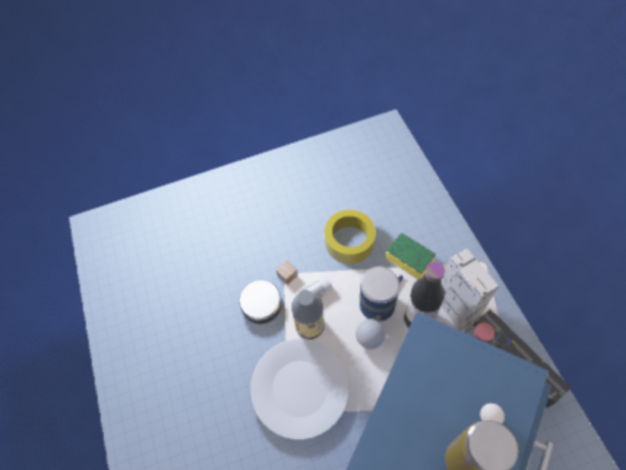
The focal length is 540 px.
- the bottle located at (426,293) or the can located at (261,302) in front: the bottle
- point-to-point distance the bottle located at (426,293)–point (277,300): 309 millimeters
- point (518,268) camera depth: 1925 millimeters
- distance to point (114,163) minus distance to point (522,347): 1207 millimeters
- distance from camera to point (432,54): 2442 millimeters
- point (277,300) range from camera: 1101 millimeters
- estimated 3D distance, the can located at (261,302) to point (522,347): 502 millimeters
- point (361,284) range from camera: 1029 millimeters
